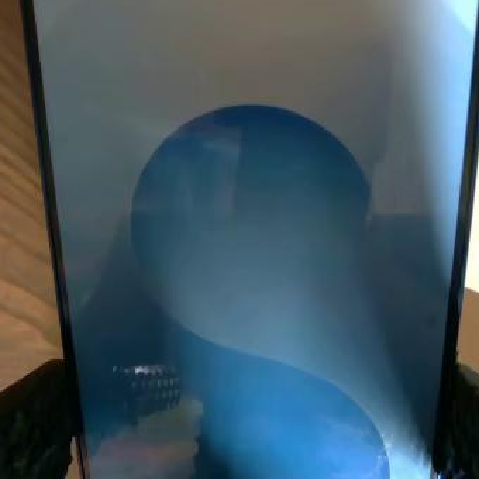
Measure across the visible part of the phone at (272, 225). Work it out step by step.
Actual size ≈ 7.5 cm
Edges: (50, 225), (468, 225)
Size in pixels = 468 − 50 = 418 px
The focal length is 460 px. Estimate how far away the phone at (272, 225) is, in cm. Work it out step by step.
Distance = focal length × actual size / size in pixels = 460 × 7.5 / 418 = 8.3 cm
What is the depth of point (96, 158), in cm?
7.8
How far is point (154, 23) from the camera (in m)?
0.072
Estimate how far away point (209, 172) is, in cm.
7.9
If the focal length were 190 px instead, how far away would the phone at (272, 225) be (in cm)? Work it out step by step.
Distance = focal length × actual size / size in pixels = 190 × 7.5 / 418 = 3.4 cm
